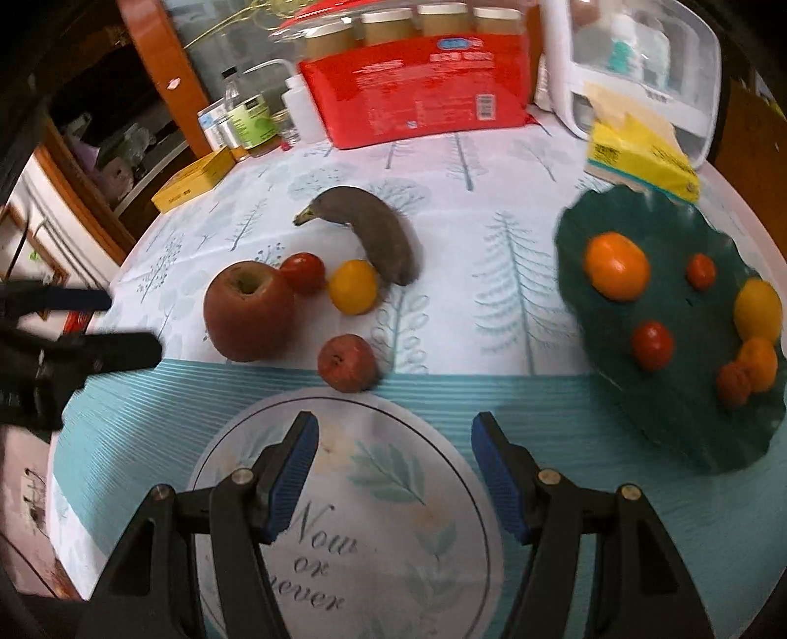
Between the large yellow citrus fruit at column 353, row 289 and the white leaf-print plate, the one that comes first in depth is the white leaf-print plate.
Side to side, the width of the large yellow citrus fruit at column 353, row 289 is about 1.2 in.
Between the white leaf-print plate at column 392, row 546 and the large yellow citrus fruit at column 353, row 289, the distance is 5.7 in.
